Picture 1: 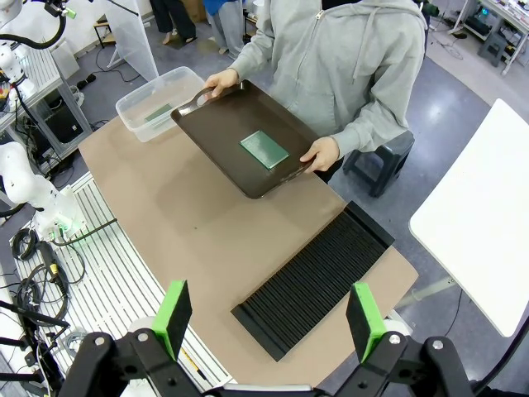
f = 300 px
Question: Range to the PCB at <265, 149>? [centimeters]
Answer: Along the camera's viewing axis, the PCB at <265, 149> is 78.7 cm out.

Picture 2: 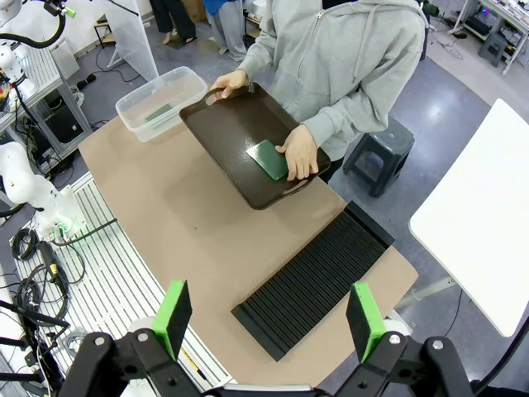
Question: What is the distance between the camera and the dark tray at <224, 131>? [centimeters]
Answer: The z-distance from the camera to the dark tray at <224, 131> is 82.2 cm.

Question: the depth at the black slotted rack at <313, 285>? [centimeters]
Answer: From the lens, the black slotted rack at <313, 285> is about 78.0 cm away.

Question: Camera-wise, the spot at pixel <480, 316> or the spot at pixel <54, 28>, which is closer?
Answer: Between the spot at pixel <480, 316> and the spot at pixel <54, 28>, the one closer to the camera is the spot at pixel <480, 316>.

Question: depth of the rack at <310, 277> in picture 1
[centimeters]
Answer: Looking through the camera, the rack at <310, 277> in picture 1 is about 79.1 cm away.

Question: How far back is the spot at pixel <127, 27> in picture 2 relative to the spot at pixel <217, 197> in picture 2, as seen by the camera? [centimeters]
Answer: Compared with the spot at pixel <217, 197> in picture 2, the spot at pixel <127, 27> in picture 2 is farther from the lens by 87.8 cm.

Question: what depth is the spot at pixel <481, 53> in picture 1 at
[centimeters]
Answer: The spot at pixel <481, 53> in picture 1 lies at roughly 289.7 cm from the camera.

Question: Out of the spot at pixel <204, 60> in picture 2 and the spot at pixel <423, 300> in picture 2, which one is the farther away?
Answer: Comparing the spot at pixel <204, 60> in picture 2 with the spot at pixel <423, 300> in picture 2, the object at greater depth is the spot at pixel <204, 60> in picture 2.

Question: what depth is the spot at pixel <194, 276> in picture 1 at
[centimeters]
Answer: Along the camera's viewing axis, the spot at pixel <194, 276> in picture 1 is 81.1 cm out.

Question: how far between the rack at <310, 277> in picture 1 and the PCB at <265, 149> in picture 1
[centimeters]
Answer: The Euclidean distance from the rack at <310, 277> in picture 1 to the PCB at <265, 149> in picture 1 measures 37.0 cm.

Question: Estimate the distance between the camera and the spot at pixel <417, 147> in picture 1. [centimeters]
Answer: From the look of it, the spot at pixel <417, 147> in picture 1 is 212.9 cm from the camera.

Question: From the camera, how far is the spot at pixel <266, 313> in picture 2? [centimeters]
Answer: The camera is separated from the spot at pixel <266, 313> in picture 2 by 74.7 cm.

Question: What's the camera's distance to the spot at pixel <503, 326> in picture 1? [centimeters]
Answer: The camera sees the spot at pixel <503, 326> in picture 1 at a depth of 70.3 cm.

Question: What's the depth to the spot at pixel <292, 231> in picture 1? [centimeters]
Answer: From the look of it, the spot at pixel <292, 231> in picture 1 is 87.3 cm from the camera.

